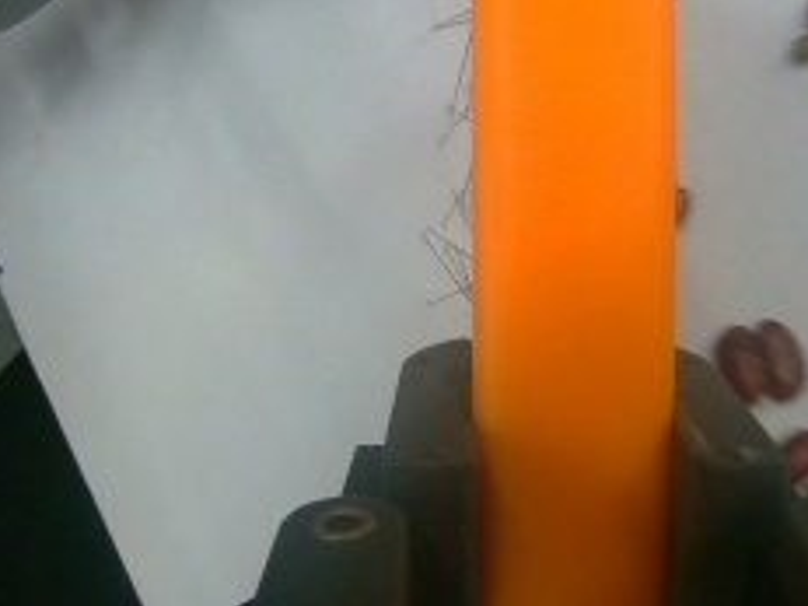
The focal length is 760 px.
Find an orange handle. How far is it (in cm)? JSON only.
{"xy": [575, 173], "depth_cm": 7.4}
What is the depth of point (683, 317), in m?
0.160
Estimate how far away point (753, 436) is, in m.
0.081
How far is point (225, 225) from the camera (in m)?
0.204
